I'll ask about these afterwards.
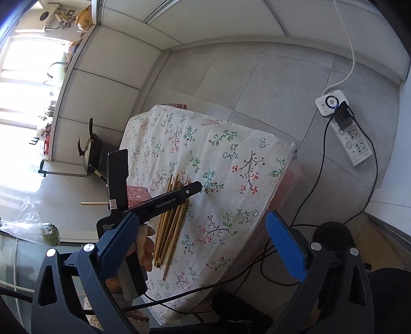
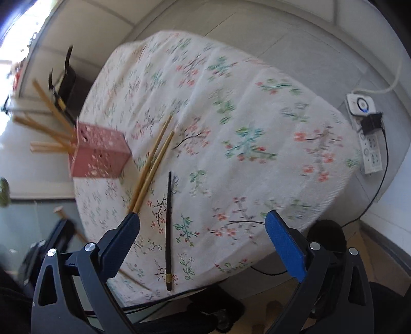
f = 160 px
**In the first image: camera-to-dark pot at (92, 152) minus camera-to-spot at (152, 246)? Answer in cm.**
Approx. 71.0 centimetres

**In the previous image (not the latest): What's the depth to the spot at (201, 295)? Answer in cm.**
Approx. 25.2 centimetres

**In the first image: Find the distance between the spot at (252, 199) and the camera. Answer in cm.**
Approx. 20.5 centimetres

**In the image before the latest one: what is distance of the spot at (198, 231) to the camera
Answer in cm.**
Approx. 26.8 centimetres

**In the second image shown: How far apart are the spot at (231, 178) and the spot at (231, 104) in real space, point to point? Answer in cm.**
Approx. 8.4 centimetres

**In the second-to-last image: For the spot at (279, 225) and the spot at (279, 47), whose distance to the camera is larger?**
The spot at (279, 47)

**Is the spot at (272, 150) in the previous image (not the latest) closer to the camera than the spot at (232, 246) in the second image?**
Nope

